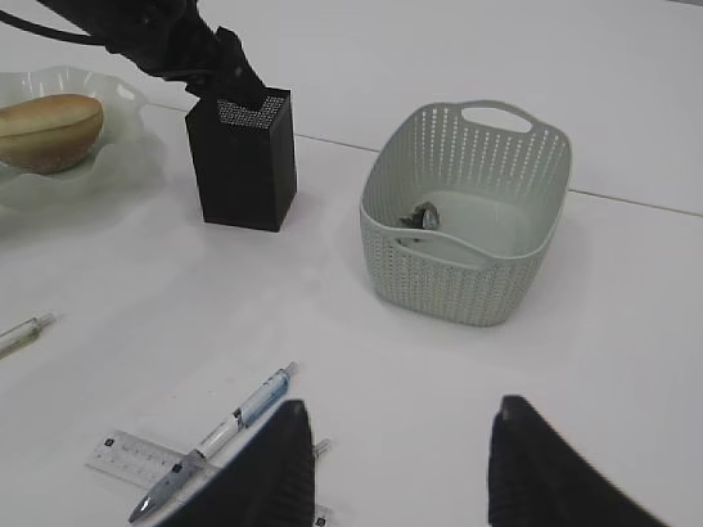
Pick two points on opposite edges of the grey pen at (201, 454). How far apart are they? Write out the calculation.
Real size: about 14.8 cm
Edge pixels: (129, 521), (296, 368)
Size in the image = sqrt((296 - 129)^2 + (521 - 368)^2) = 226 px
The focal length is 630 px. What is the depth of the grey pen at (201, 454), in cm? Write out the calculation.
Depth = focal length * real size / size in the image = 630 * 14.8 / 226 = 41.3 cm
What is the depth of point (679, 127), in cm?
77.6
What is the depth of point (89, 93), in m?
0.689
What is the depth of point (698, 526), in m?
0.412
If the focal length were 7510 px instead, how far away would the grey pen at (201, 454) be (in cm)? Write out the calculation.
Depth = focal length * real size / size in the image = 7510 * 14.8 / 226 = 491.8 cm
